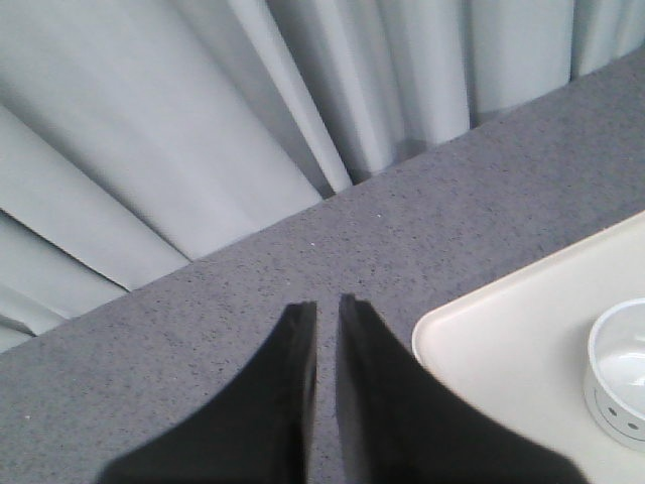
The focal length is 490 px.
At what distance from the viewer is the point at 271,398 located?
0.074 m

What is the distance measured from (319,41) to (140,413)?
440 mm

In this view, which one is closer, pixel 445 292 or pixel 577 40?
pixel 445 292

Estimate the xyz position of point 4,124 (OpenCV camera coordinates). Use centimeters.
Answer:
(-27.9, -8.3, 43.6)

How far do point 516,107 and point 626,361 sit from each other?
34.7 centimetres

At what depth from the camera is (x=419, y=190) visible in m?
0.606

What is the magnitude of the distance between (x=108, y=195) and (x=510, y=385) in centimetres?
44.1

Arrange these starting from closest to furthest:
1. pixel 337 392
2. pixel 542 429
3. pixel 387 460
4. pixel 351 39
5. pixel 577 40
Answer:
pixel 387 460
pixel 337 392
pixel 542 429
pixel 351 39
pixel 577 40

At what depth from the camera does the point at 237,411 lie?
70 mm

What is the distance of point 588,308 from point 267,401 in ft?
1.535

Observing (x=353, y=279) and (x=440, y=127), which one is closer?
(x=353, y=279)

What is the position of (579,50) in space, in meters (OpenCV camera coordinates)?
(0.318, -0.209, 0.617)

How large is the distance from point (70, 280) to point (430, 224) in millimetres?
433

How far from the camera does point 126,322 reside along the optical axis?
622mm

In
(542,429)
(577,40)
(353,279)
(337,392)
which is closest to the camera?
(337,392)

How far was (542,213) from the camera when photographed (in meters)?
0.535

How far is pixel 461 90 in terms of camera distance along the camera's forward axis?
59.4cm

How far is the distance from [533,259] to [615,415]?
0.180m

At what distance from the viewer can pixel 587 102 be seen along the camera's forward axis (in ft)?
1.985

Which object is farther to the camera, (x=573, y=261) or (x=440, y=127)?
(x=440, y=127)

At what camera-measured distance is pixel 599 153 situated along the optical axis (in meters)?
0.558

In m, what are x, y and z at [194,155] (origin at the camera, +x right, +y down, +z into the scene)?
(-0.139, -0.069, 0.534)

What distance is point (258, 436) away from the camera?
2.50 inches
